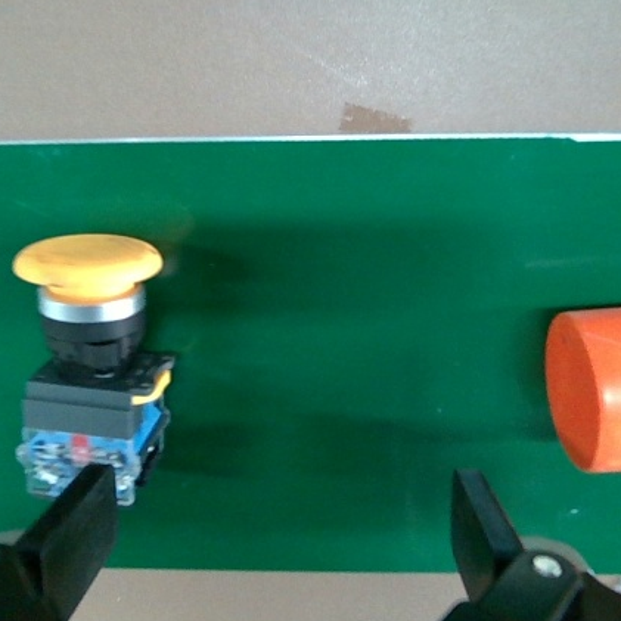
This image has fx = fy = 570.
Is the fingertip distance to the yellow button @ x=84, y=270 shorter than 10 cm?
Yes
